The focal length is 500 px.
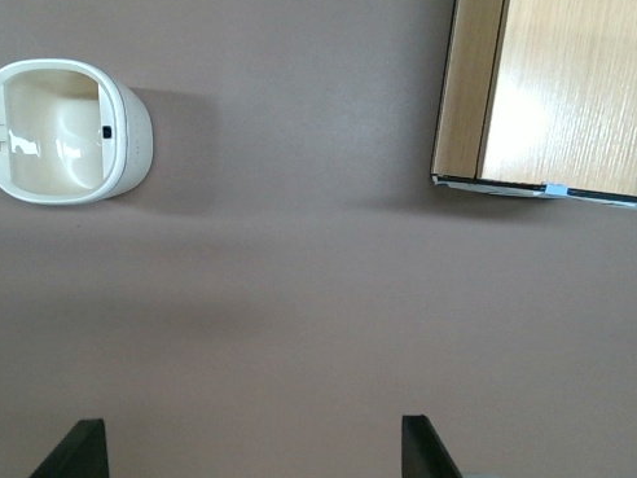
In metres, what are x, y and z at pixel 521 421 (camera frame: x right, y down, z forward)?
(0.259, 0.234, 0.650)

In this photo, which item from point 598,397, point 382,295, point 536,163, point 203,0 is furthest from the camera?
point 598,397

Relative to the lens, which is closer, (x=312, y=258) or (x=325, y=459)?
(x=312, y=258)

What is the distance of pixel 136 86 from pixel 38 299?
28.4 centimetres

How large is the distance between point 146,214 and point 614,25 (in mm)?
493

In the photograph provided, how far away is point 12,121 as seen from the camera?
443mm

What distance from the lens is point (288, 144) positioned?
57.4 cm

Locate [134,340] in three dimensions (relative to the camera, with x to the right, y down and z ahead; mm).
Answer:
(-227, 125, 601)

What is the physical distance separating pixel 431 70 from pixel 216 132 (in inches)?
9.99

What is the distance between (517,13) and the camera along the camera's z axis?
412 mm

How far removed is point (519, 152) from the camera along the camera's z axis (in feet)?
1.405

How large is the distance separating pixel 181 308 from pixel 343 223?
0.221 meters

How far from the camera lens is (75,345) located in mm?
598

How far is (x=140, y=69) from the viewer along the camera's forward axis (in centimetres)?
54.9

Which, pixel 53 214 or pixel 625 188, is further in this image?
pixel 53 214

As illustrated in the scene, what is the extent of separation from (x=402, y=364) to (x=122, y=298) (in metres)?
0.354

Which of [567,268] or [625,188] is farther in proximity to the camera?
[567,268]

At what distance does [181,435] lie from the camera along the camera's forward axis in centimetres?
62.6

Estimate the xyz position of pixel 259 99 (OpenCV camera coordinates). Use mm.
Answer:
(-67, -159, 563)

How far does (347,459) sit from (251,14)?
553 millimetres

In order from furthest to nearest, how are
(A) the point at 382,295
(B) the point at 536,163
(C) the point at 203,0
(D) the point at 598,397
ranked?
(D) the point at 598,397, (A) the point at 382,295, (C) the point at 203,0, (B) the point at 536,163

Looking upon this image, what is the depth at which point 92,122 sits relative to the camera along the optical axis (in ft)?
1.786

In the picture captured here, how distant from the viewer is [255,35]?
552mm
